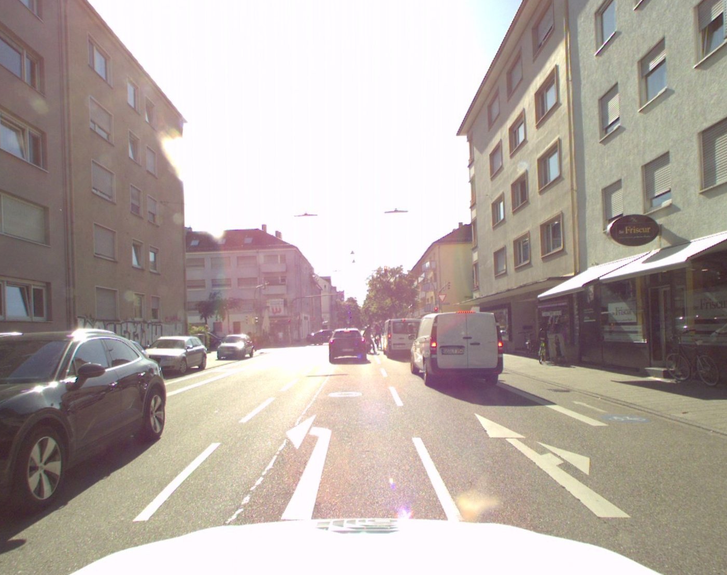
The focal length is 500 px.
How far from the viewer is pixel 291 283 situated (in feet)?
216

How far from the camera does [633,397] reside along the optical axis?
32.4 feet

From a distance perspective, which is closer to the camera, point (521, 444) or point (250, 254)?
point (521, 444)

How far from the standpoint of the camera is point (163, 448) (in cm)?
650

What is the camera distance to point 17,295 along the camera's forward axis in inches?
759

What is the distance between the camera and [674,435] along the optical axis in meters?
6.70

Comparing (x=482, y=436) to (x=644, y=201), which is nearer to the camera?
(x=482, y=436)

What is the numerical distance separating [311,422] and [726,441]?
5.66m

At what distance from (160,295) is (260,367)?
1062cm

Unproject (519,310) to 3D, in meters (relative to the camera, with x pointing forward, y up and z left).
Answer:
(25.49, -1.20, -7.78)

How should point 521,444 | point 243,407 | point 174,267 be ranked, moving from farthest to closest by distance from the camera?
1. point 174,267
2. point 243,407
3. point 521,444

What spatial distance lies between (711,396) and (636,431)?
3604mm

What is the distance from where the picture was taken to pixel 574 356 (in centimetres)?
1839

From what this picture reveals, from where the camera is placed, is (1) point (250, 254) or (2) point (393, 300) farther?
(2) point (393, 300)

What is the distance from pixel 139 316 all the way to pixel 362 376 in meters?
16.0

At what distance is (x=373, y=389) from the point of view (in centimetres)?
1212

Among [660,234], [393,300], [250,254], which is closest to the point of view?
[660,234]

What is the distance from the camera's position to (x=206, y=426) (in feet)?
26.2

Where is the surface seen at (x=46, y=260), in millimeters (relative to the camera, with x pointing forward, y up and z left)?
(18207, 963, 11656)

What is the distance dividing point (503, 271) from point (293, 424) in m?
21.1

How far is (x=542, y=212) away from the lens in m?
21.5

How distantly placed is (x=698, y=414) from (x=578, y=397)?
2.52m

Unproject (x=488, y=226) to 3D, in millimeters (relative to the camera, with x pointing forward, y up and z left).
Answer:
(30265, 3430, -7257)
